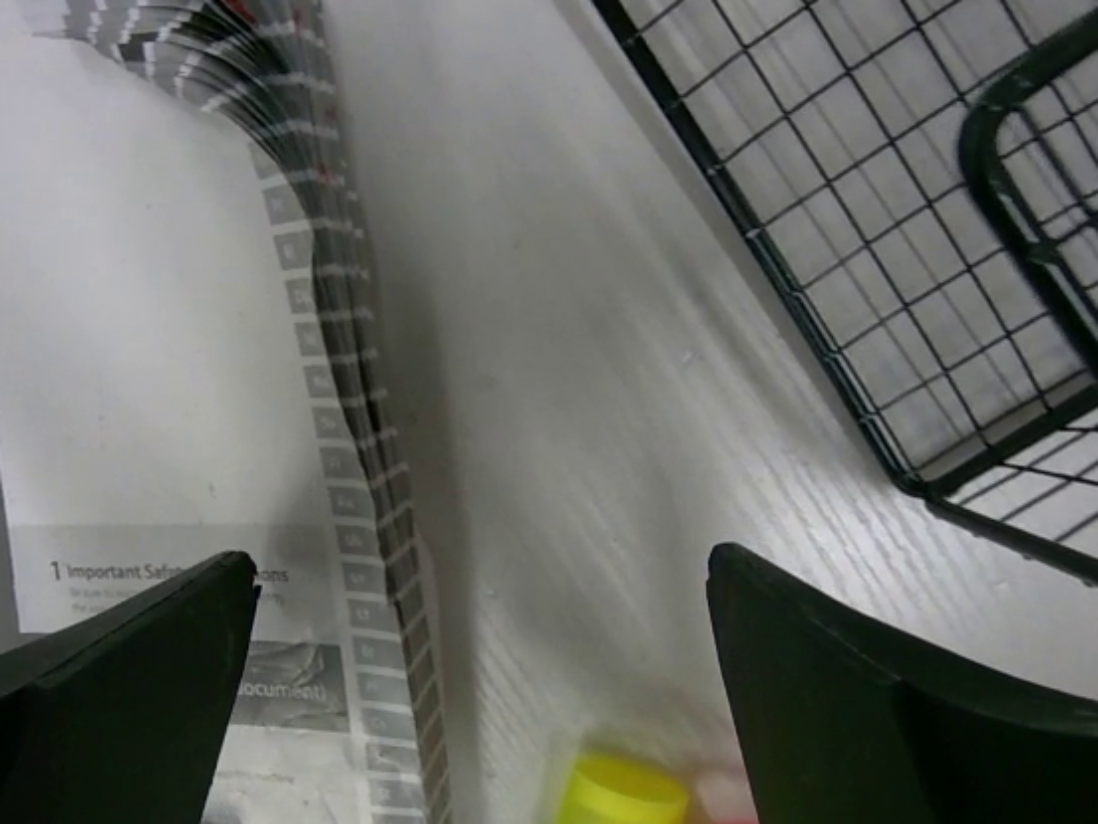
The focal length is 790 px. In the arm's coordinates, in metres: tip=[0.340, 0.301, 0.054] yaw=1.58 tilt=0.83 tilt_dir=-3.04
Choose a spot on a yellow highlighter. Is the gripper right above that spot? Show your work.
Yellow highlighter: pixel (619, 821)
Where the gripper would land: (496, 545)
Offset right in the image: about 0.025 m
Offset up in the image: about -0.057 m
Image right, in the arm's axes = (cos(yaw), sin(yaw)) = (cos(1.58), sin(1.58)) = (-0.009, 1.000)
Image up, in the arm's axes = (-sin(yaw), cos(yaw)) = (-1.000, -0.009)
Move = offset right * image right + offset up * image up = 0.025 * (-0.009, 1.000) + (-0.057) * (-1.000, -0.009) = (0.057, 0.026) m
Goal = tip + move = (0.340, 0.301) + (0.057, 0.026) = (0.397, 0.327) m
Distance to move = sqrt(0.057^2 + 0.026^2) = 0.063 m
Lined up (within 0.02 m)? 0.063 >= 0.02, so no
